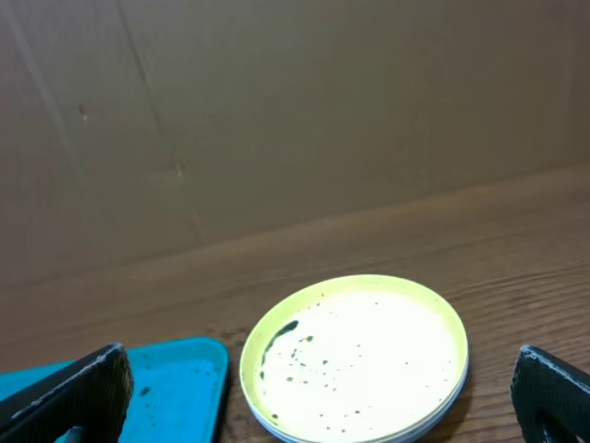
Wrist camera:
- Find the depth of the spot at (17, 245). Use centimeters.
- 65.1 cm
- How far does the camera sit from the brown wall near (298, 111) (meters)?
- 0.568 m
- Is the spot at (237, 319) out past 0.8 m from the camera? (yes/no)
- no
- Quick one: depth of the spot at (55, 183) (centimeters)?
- 61.1 cm
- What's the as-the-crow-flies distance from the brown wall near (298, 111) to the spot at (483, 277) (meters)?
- 0.332 m
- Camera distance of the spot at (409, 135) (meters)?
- 0.583 m
